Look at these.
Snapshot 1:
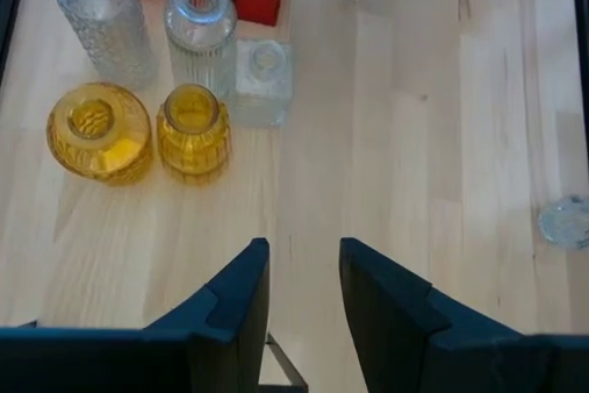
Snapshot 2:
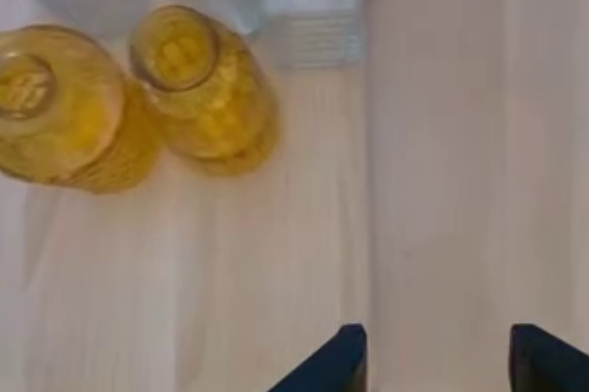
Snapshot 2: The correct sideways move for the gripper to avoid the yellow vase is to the right.
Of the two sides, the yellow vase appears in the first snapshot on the left.
